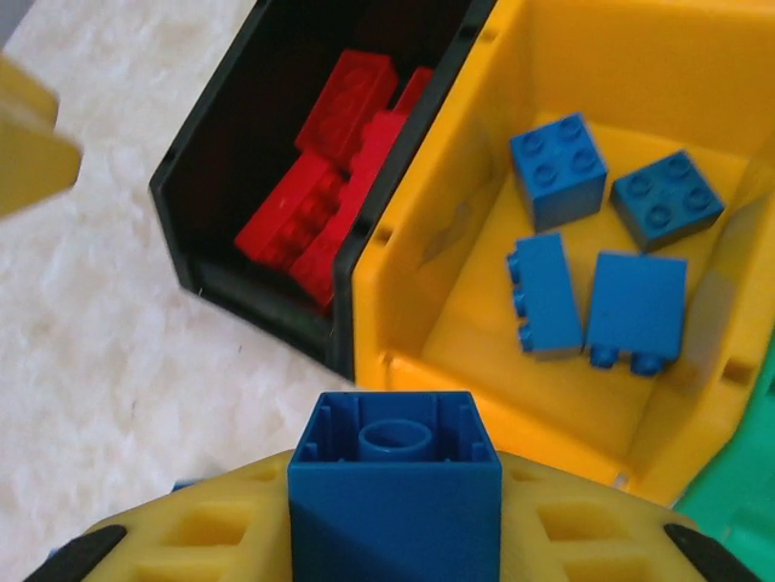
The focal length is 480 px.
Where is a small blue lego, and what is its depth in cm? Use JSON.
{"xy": [539, 272], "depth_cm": 19.4}
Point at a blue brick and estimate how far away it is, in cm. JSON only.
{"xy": [396, 473], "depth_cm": 7.0}
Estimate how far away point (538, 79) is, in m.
0.22
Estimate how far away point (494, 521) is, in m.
0.07
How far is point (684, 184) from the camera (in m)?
0.20
